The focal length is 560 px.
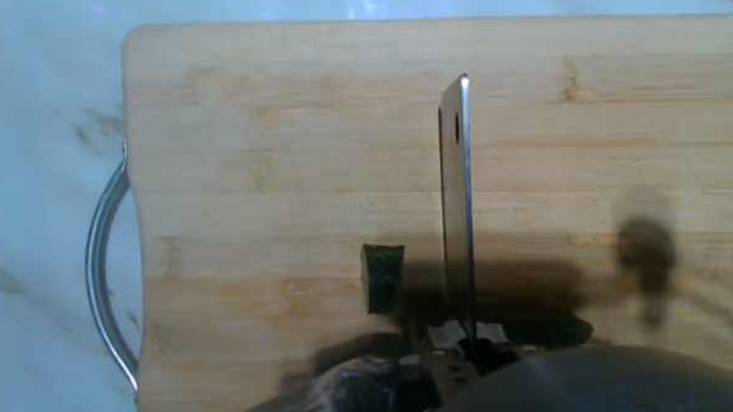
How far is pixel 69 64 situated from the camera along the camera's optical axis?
0.906 ft

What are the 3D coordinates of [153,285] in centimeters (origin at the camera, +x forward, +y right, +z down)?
(26.4, -10.0, 3.8)

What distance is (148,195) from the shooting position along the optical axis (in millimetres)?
261

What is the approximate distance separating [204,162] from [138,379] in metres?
0.109

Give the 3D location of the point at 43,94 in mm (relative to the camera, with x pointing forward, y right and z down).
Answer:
(278, -159, -55)

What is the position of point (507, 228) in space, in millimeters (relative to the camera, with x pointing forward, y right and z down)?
(258, 65, 11)

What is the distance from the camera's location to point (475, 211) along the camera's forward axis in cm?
25.8

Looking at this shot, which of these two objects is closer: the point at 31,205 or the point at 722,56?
the point at 722,56

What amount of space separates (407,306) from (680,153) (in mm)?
142

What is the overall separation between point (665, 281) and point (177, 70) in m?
0.244

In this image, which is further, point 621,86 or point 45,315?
point 45,315

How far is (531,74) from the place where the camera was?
0.253 m

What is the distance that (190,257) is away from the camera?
26.2 cm

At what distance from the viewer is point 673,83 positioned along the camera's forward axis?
0.827 ft

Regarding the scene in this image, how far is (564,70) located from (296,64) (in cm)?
12.1

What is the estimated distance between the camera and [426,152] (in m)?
0.257

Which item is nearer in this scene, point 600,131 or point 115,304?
point 600,131

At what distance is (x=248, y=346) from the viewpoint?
0.264 meters

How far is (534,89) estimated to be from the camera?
254 millimetres

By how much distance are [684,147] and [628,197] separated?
3.3 cm

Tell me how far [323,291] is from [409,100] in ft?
0.319
